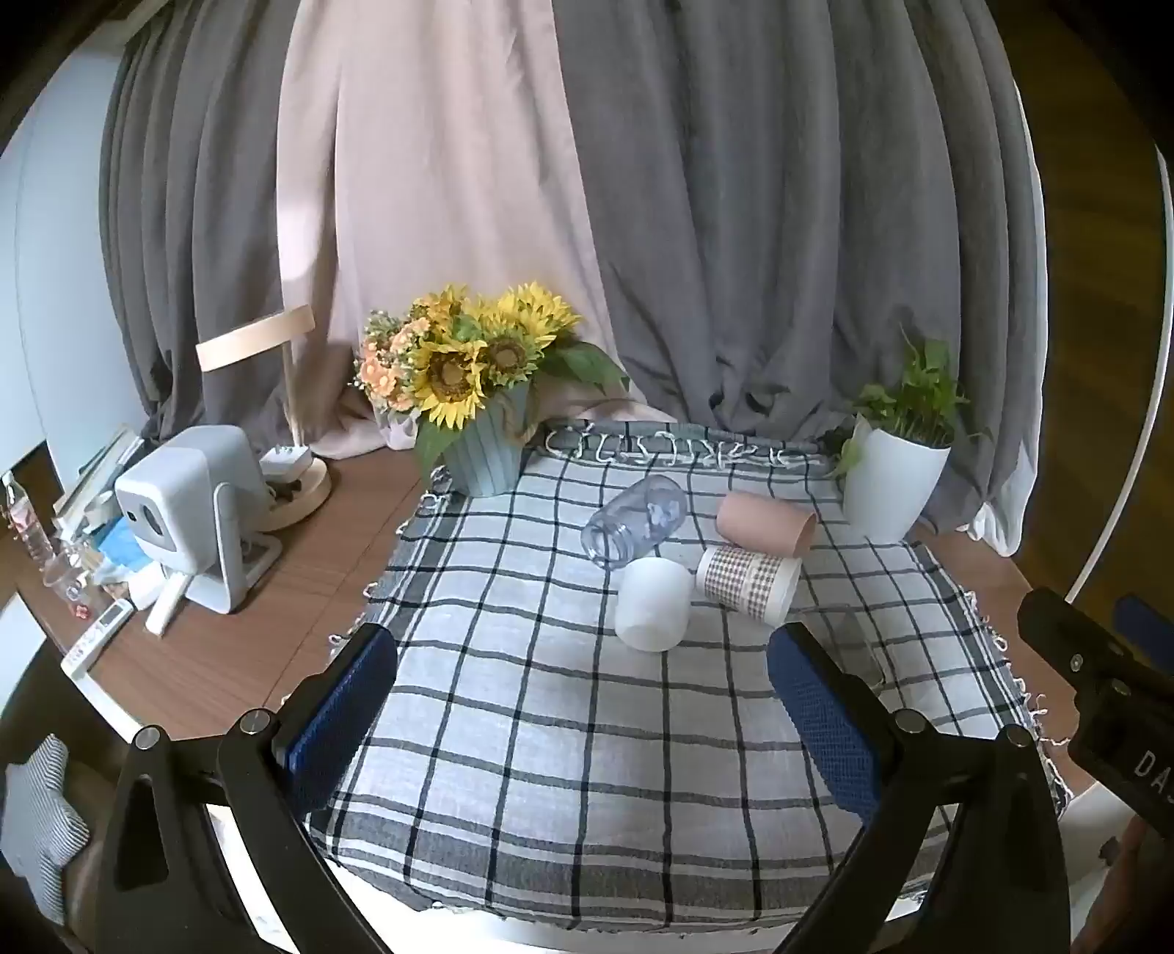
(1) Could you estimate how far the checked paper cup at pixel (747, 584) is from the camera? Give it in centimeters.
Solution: 38.8 cm
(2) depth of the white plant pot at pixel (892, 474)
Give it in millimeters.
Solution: 449 mm
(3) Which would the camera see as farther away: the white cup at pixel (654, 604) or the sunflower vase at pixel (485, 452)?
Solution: the sunflower vase
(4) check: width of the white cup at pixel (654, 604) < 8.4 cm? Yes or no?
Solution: yes
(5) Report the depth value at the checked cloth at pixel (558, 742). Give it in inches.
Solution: 12.2 in
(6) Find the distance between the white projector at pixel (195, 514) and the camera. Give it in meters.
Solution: 0.334 m
